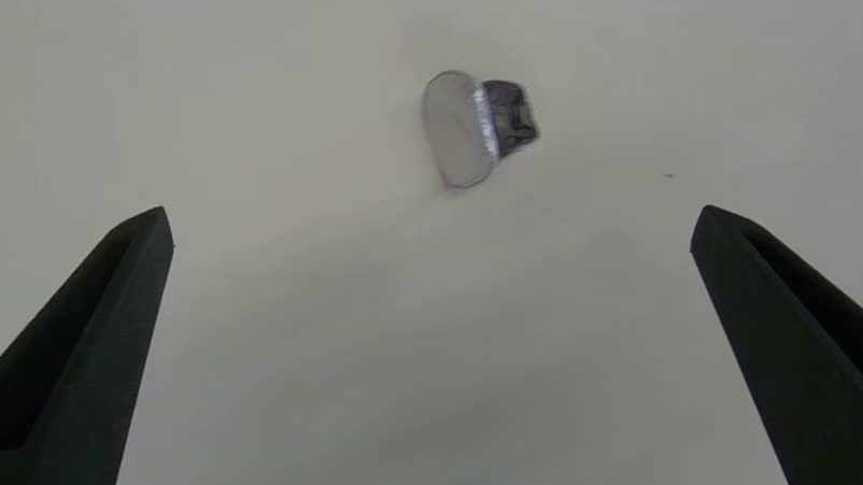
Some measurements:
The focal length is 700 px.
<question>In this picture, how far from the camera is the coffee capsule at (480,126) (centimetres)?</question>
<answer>About 21.1 centimetres.</answer>
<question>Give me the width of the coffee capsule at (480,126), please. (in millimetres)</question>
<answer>34 millimetres or so.</answer>
